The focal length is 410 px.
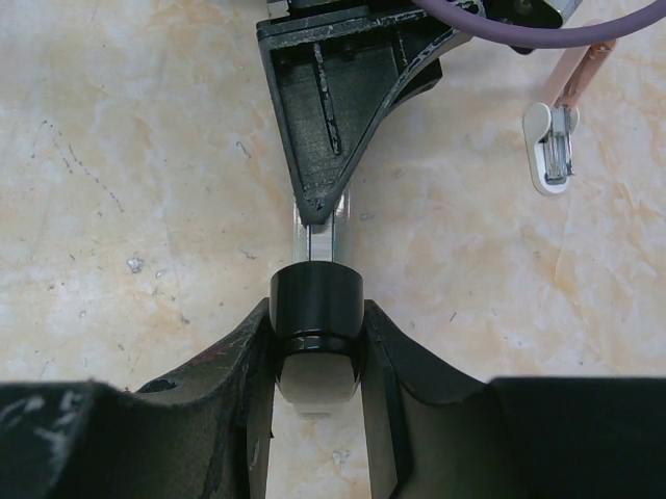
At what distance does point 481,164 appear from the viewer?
29.6cm

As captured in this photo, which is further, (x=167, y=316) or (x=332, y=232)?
(x=167, y=316)

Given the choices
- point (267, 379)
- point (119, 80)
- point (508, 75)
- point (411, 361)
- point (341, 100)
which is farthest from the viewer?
point (508, 75)

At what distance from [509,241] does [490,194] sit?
0.121 feet

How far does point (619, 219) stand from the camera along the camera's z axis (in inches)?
12.63

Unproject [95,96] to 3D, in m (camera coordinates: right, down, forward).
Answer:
(-0.142, -0.094, 0.241)

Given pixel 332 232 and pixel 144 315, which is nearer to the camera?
pixel 332 232

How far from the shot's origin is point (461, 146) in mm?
294

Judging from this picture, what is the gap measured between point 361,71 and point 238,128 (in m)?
0.107

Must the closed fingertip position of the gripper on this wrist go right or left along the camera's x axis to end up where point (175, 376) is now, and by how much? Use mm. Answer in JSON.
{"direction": "left", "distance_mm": 27}

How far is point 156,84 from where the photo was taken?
0.820 feet

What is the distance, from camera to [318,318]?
0.105 metres

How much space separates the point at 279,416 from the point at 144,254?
12.7 centimetres

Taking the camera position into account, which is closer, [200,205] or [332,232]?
[332,232]

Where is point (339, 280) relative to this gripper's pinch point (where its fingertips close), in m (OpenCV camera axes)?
(0.006, -0.013, -0.034)

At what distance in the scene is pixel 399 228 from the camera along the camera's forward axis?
0.910 ft

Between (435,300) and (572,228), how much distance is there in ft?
0.422

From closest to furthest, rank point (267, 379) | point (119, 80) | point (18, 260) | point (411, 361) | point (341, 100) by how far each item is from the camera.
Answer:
1. point (411, 361)
2. point (267, 379)
3. point (341, 100)
4. point (18, 260)
5. point (119, 80)

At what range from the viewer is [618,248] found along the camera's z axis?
0.318 m

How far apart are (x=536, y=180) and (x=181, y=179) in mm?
250

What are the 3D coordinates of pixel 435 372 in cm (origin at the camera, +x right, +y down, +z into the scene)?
(2.1, 2.4, 8.2)

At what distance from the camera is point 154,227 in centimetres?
24.2

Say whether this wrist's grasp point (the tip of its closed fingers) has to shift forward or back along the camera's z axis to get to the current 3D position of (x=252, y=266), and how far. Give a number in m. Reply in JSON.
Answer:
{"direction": "forward", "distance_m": 0.104}

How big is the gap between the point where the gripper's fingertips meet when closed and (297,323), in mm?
45

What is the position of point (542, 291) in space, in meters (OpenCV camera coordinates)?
(0.155, 0.028, 0.299)

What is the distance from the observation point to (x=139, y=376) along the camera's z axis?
0.233 metres

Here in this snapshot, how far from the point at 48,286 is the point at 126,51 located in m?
0.148
